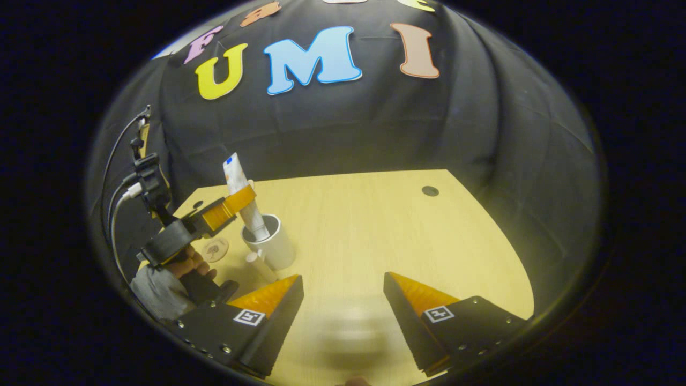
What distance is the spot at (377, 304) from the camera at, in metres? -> 0.232 m from the camera.
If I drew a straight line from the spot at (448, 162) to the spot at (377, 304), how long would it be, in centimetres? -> roughly 62.2 cm
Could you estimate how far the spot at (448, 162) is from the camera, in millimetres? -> I'd estimate 584 mm.
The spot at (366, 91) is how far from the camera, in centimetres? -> Estimated at 45.7 cm.
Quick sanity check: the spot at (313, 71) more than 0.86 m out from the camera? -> no
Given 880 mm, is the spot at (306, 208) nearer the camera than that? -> yes
